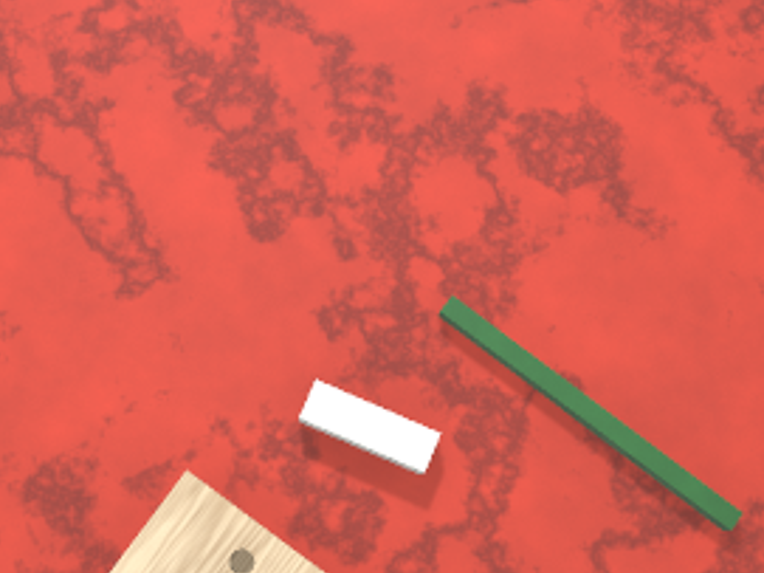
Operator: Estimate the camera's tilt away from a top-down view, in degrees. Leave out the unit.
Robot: 14
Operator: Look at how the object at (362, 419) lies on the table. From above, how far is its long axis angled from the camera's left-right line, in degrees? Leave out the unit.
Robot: 23
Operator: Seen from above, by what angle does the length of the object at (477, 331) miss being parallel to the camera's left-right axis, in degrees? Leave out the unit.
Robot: 37
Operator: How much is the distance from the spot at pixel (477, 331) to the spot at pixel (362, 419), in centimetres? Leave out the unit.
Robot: 9
